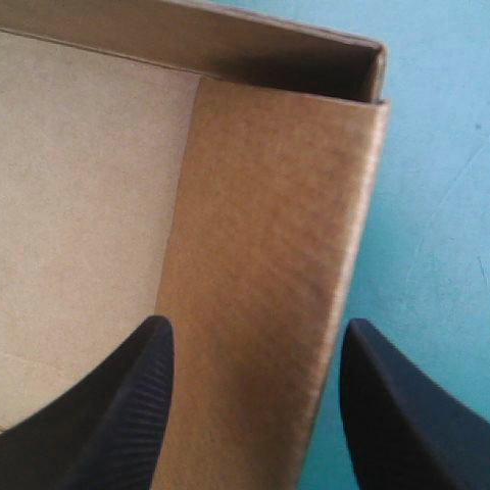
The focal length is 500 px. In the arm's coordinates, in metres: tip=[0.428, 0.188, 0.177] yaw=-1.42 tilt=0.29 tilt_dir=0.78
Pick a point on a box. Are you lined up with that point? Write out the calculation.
Box: at (140, 158)
Spot straight below the gripper: (256, 353)
Gap right in the picture: about -0.061 m
Gap up in the picture: about 0.046 m
Picture right, in the arm's axes = (cos(yaw), sin(yaw)) = (cos(-1.42), sin(-1.42)) = (0.150, -0.989)
Picture up, in the arm's axes = (-sin(yaw), cos(yaw)) = (0.989, 0.150)
Move = gap right * picture right + gap up * picture up = -0.061 * (0.150, -0.989) + 0.046 * (0.989, 0.150) = (0.036, 0.067) m
Goal = tip + move = (0.428, 0.188) + (0.036, 0.067) = (0.464, 0.255) m
Distance to move = sqrt(0.036^2 + 0.067^2) = 0.076 m
Lined up (within 0.02 m)? 0.076 >= 0.02, so no
